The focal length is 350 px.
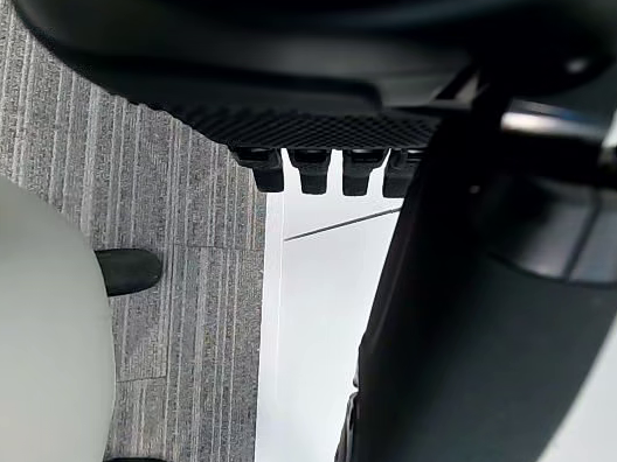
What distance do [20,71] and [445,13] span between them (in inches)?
26.66

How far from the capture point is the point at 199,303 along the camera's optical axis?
589mm

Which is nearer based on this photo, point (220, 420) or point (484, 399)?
point (484, 399)

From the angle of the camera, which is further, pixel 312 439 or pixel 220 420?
pixel 220 420

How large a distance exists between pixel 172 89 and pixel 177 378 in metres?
0.598

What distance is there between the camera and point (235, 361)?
0.601m

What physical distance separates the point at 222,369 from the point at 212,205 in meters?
0.279

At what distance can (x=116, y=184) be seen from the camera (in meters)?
0.563

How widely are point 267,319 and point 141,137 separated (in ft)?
1.171

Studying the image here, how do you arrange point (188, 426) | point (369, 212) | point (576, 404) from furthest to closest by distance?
point (188, 426)
point (369, 212)
point (576, 404)

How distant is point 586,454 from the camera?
153 millimetres

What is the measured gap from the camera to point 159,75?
5.3cm

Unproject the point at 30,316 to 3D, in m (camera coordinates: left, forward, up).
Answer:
(0.097, 0.128, -0.030)

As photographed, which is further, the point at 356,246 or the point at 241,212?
the point at 241,212

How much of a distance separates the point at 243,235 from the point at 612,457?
558 mm

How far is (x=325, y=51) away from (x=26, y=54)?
0.677 metres

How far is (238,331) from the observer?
1.996 ft

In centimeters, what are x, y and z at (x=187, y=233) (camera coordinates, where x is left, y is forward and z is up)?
(19.8, 59.4, -0.6)

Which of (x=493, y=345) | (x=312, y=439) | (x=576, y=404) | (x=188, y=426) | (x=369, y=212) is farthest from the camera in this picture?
(x=188, y=426)

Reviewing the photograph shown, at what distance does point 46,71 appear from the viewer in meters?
0.544

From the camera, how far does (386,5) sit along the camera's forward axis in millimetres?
40

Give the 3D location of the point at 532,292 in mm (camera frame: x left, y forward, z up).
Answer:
(-27, 40, -7)

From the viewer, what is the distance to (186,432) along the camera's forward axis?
0.558 metres
